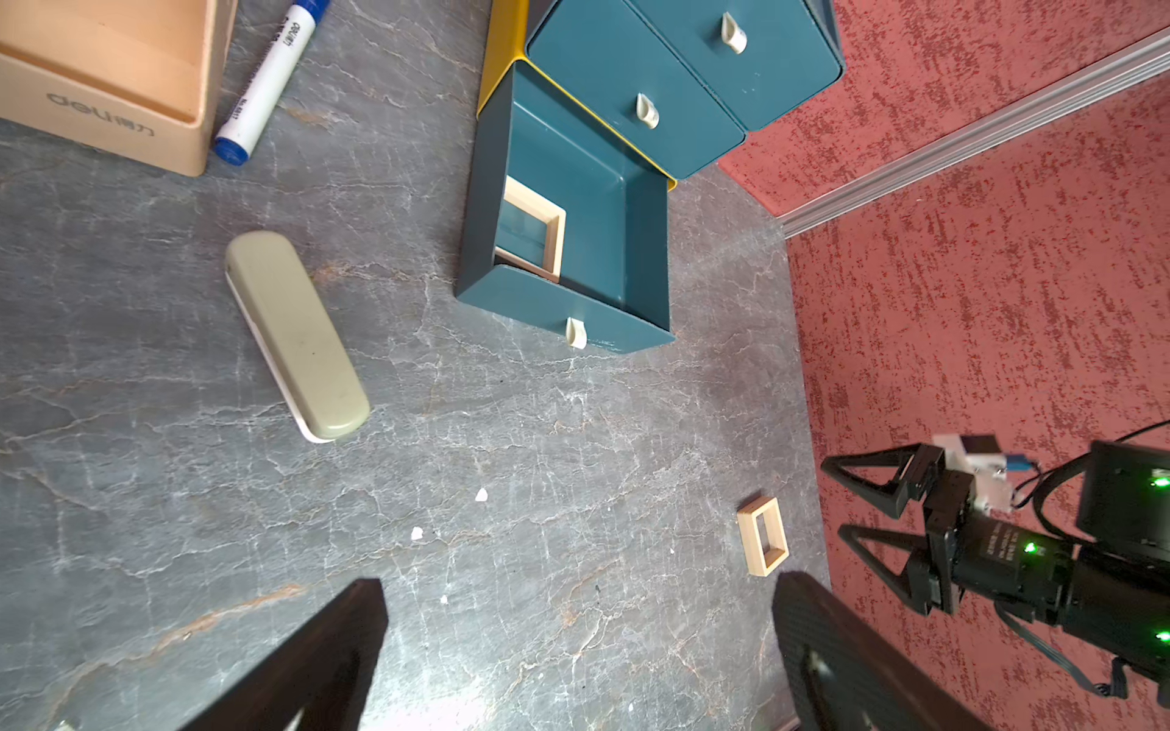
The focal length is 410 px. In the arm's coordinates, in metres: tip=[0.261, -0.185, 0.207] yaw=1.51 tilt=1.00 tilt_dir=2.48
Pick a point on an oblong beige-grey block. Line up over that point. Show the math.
Oblong beige-grey block: pixel (297, 335)
Where the gripper would land: (354, 537)
Error right in the picture ≈ -0.050 m
Error up in the picture ≈ 0.092 m
Picture right, in the arm's axes = (cos(yaw), sin(yaw)) = (cos(1.51), sin(1.51)) = (0.061, 0.998)
Picture up, in the arm's axes = (-sin(yaw), cos(yaw)) = (-0.998, 0.061)
Move = error right * picture right + error up * picture up = -0.050 * (0.061, 0.998) + 0.092 * (-0.998, 0.061) = (-0.095, -0.044) m
Goal = tip + move = (0.261, -0.185) + (-0.095, -0.044) = (0.166, -0.229) m
Length of the move = sqrt((-0.095)^2 + (-0.044)^2) = 0.105 m
Lined up before moving (within 0.02 m)? 0.105 >= 0.02, so no
